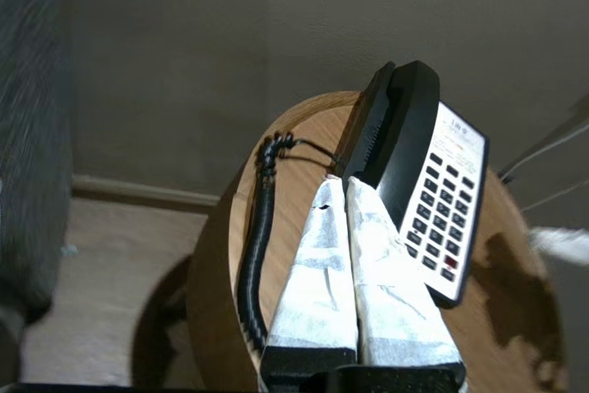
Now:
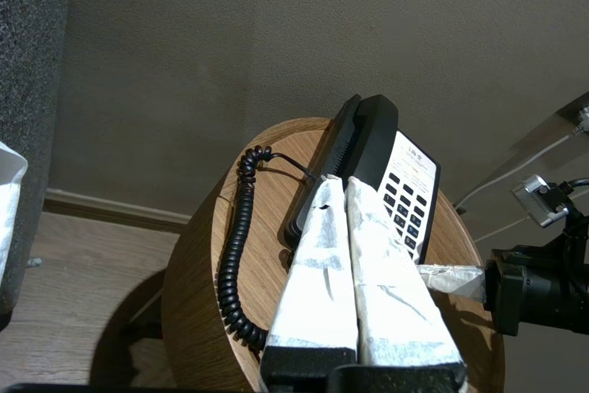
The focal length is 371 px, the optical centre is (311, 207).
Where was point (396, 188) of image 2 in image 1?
[438, 171]
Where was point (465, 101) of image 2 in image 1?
[517, 59]
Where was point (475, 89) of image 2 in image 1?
[530, 43]
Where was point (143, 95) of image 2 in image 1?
[157, 76]
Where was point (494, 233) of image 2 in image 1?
[545, 201]
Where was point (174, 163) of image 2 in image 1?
[197, 145]
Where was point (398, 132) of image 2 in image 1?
[440, 104]
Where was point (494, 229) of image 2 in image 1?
[544, 197]
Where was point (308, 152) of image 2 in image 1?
[335, 133]
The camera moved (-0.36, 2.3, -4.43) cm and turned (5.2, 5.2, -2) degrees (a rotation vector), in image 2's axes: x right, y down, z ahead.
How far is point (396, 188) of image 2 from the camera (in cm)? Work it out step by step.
Match in image 1: (438, 171)
Lens distortion: small
With the camera's turn undone = (438, 171) rotated by (-5.2, -5.2, 2) degrees = (402, 209)
Disparity in y = 209 - 188 = 21 px
Pixels from centre = 209 - 207 = 2 px
Depth = (focal length * move down - pixels from centre * move ahead) / disparity = (371 * 2.3 - 2 * (-4.43)) / 21 = (853.3 - (-8.86)) / 21 = 862.16 / 21 = 41.1 cm
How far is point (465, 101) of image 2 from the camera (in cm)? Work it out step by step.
Match in image 1: (517, 59)
Lens distortion: small
With the camera's turn undone = (517, 59) rotated by (-5.2, -5.2, 2) degrees = (474, 108)
Disparity in x = 474 - 465 = 9 px, too small to triangulate
Estimated depth ≈ 62.2 cm
